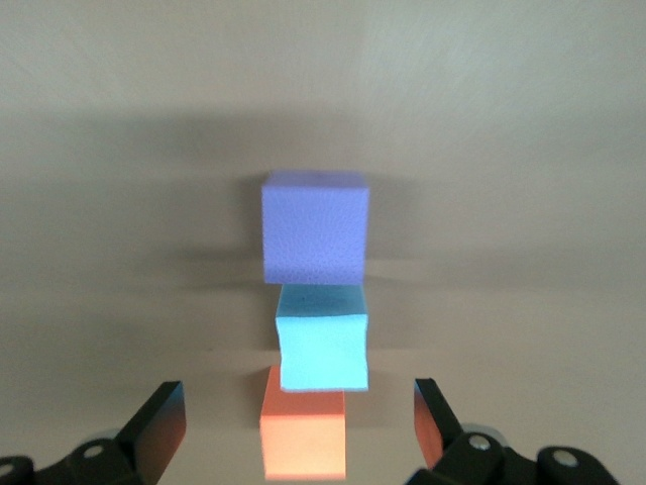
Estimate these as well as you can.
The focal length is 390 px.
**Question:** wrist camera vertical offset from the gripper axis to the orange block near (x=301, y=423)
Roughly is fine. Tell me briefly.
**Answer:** I'd say 3 inches down.

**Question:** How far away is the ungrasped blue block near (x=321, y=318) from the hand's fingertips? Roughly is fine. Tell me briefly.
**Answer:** The gap is 2 inches.

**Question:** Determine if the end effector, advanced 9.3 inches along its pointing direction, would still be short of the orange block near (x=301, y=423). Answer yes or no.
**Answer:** no

